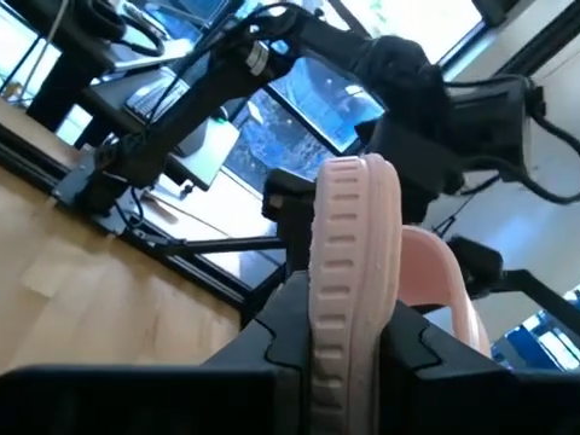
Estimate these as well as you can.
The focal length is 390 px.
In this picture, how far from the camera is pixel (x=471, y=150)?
Pixel (x=471, y=150) sits about 31.9 centimetres away.
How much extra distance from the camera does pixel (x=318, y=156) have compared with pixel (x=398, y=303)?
The gap is 349.8 centimetres.
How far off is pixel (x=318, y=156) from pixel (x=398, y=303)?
It comes to 355.3 centimetres.
